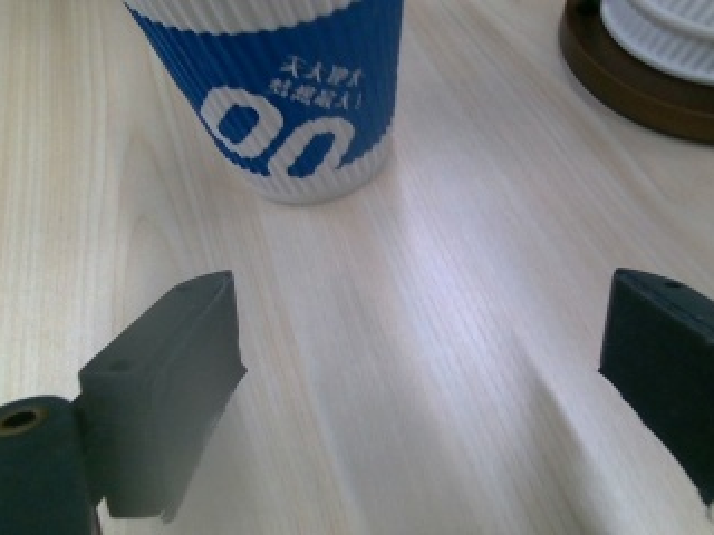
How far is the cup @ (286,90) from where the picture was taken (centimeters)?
Looks like 11.9 centimeters.
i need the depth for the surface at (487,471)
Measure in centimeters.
That's 11.6 centimeters.
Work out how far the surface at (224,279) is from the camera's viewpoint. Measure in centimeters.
Around 9.3 centimeters.
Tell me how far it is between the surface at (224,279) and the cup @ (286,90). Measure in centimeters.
I'd say 5.3 centimeters.
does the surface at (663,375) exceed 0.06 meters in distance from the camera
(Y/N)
Y
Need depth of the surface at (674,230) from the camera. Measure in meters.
Maybe 0.142 meters.
